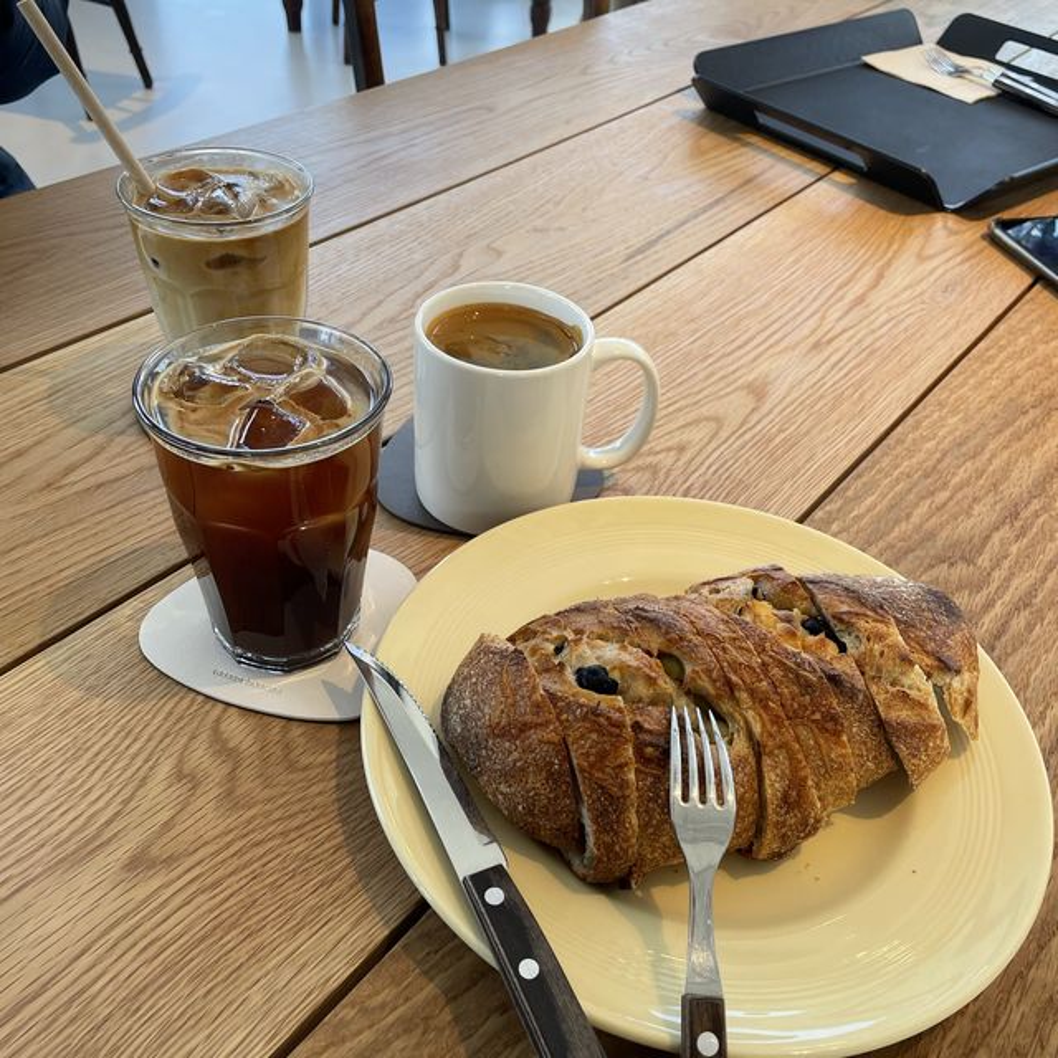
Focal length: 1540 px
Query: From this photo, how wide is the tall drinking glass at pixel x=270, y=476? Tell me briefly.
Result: Just about 7.9 centimeters.
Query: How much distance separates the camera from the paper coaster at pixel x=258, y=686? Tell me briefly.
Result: About 59.7 centimeters from the camera.
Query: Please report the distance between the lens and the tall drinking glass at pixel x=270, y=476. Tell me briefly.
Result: 55.2 centimeters.
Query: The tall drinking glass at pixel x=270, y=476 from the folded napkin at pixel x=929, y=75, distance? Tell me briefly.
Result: ~72.7 centimeters
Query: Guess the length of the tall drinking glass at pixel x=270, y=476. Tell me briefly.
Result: Somewhere around 13.3 centimeters.
